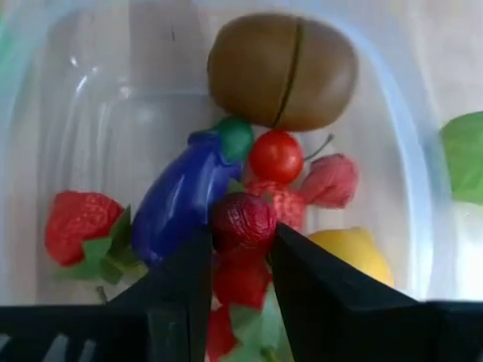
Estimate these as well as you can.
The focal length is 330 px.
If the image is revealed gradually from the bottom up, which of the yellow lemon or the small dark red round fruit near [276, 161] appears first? the yellow lemon
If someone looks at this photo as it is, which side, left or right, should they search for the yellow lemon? right
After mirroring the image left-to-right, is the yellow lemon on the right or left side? left
